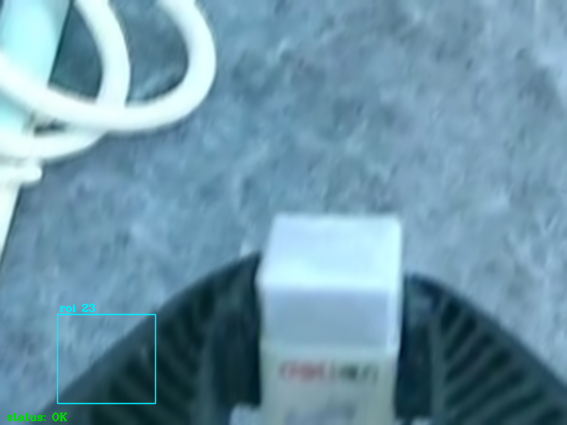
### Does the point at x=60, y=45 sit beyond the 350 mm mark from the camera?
no

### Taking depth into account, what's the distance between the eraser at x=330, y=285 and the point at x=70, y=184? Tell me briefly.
Looks like 92 mm.

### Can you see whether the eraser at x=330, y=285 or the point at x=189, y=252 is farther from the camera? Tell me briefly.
The point at x=189, y=252 is farther.

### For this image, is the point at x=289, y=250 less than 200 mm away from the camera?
yes

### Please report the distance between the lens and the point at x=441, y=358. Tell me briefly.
It's 111 mm away.

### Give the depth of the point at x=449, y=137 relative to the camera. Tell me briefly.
About 188 mm.

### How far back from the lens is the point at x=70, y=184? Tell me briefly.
The point at x=70, y=184 sits about 191 mm away.

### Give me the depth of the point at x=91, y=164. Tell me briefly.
Its depth is about 191 mm.

